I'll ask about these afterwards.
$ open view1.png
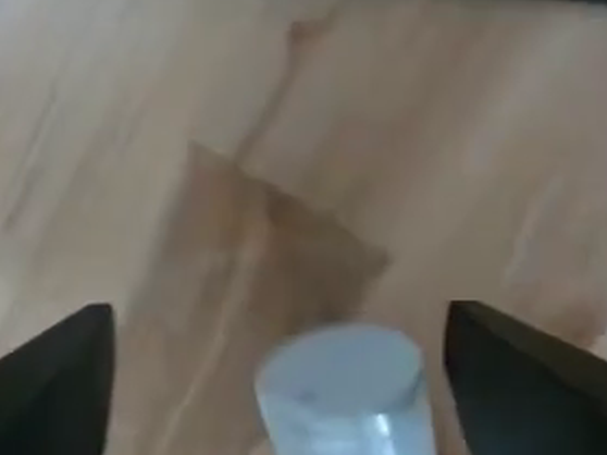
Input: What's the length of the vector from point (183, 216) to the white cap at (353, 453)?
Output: 4.6 cm
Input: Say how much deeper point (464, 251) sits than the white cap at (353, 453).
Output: 2.1 cm
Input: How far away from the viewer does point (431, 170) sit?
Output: 12.1 cm
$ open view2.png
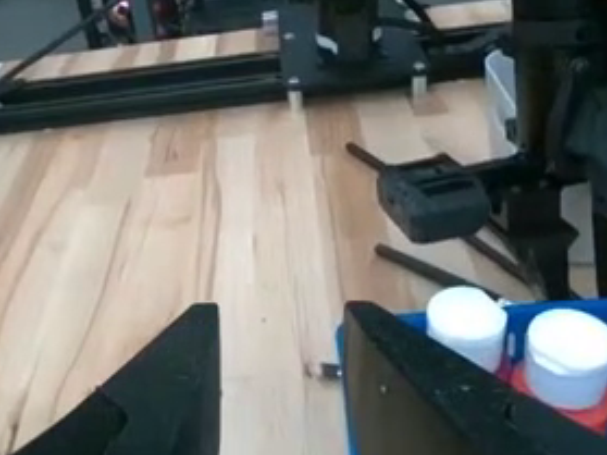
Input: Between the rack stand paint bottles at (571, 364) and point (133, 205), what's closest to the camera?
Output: The rack stand paint bottles at (571, 364)
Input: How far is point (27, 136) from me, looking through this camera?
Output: 62.5 cm
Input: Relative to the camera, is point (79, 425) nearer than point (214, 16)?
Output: Yes
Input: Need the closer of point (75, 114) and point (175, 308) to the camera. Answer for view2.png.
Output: Point (175, 308)
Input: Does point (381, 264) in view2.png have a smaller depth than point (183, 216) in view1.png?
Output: No
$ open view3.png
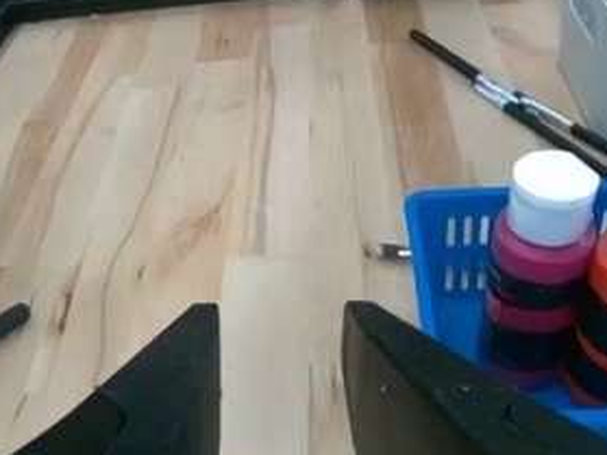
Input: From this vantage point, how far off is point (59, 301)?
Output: 35.7 cm
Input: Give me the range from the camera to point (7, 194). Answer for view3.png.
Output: 42.9 cm
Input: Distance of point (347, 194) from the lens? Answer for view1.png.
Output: 12.0 cm
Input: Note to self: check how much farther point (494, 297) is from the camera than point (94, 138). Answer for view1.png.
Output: 2.0 cm
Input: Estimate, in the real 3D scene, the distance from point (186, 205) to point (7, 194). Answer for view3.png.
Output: 12.0 cm
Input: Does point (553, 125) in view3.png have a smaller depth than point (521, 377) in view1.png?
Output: No
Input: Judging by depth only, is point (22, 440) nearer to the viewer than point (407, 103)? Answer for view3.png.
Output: Yes
